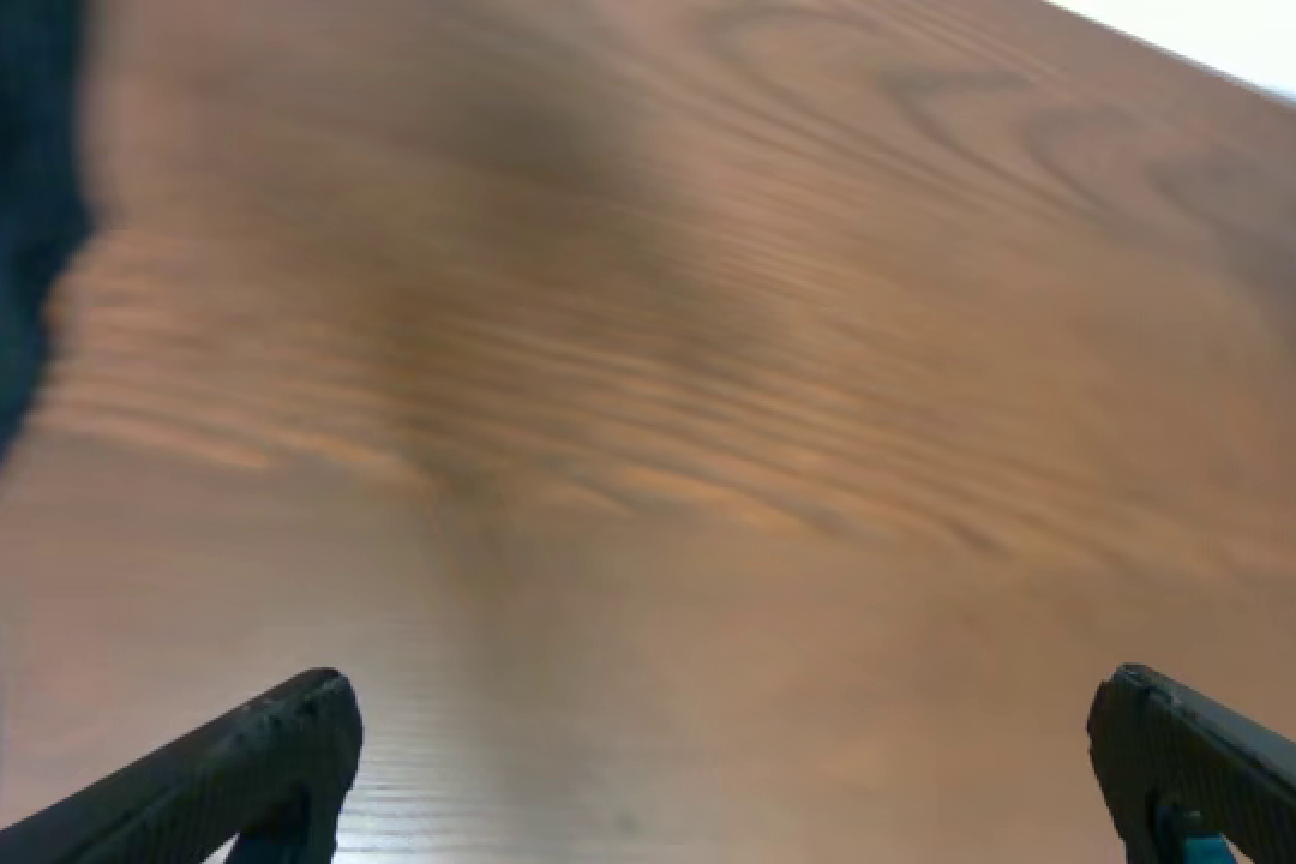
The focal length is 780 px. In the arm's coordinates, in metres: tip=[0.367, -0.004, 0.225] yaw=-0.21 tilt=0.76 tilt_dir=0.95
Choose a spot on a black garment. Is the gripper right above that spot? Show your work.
Black garment: at (20, 214)
Spot straight below the gripper: (511, 643)
Offset right in the picture ~ -0.182 m
Offset up in the picture ~ 0.149 m
Picture right, in the arm's axes = (cos(yaw), sin(yaw)) = (cos(-0.21), sin(-0.21)) = (0.978, -0.208)
Picture up, in the arm's axes = (-sin(yaw), cos(yaw)) = (0.208, 0.978)
Move = offset right * picture right + offset up * picture up = -0.182 * (0.978, -0.208) + 0.149 * (0.208, 0.978) = (-0.147, 0.184) m
New position = tip + move = (0.367, -0.004) + (-0.147, 0.184) = (0.220, 0.180) m
Distance to move = sqrt((-0.147)**2 + 0.184**2) = 0.236 m
Lined up (within 0.02 m)? 0.236 >= 0.02, so no
